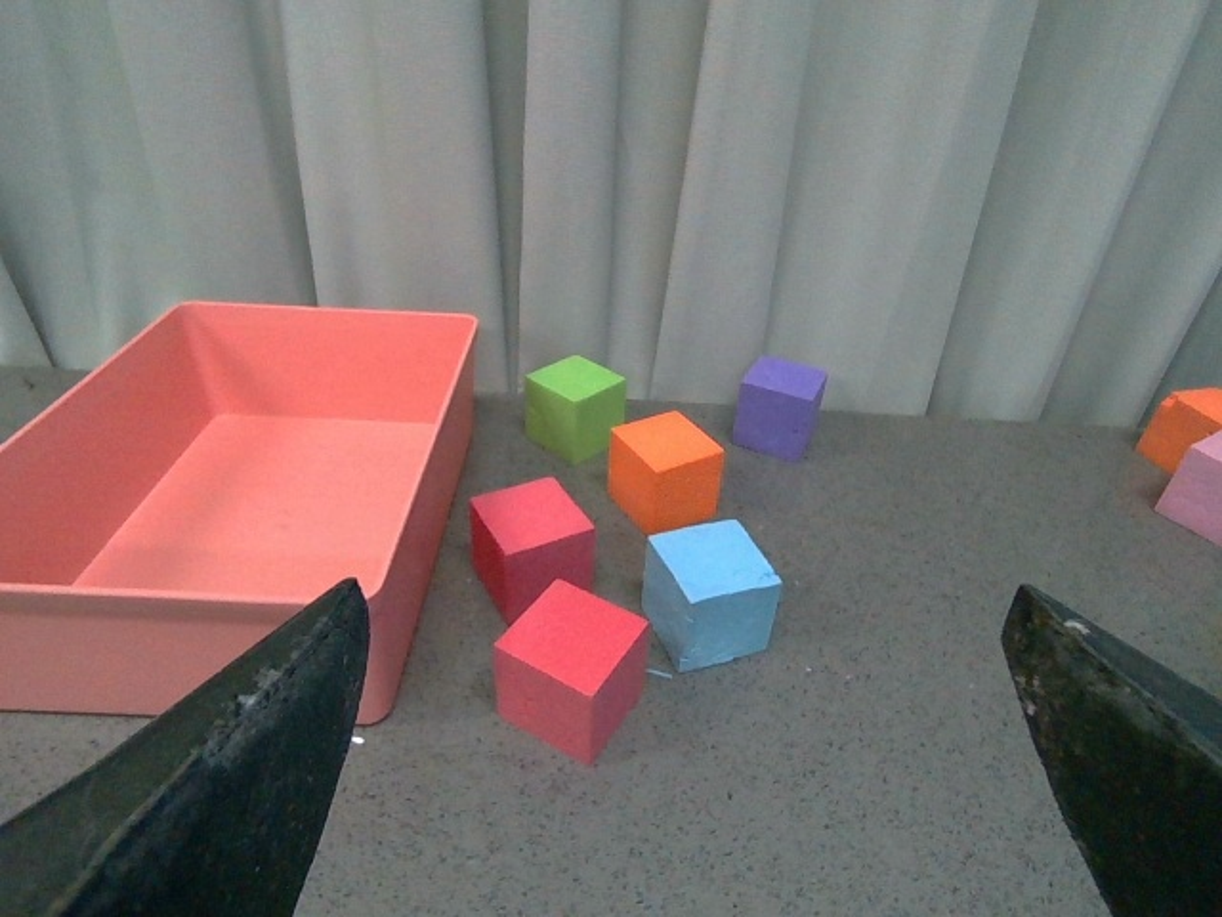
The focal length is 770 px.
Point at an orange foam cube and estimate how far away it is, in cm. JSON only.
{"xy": [663, 463], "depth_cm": 53.1}
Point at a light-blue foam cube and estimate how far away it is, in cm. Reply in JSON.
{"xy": [711, 600], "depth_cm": 42.3}
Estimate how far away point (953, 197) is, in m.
0.620
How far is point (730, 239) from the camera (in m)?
0.636
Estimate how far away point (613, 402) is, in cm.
63.0
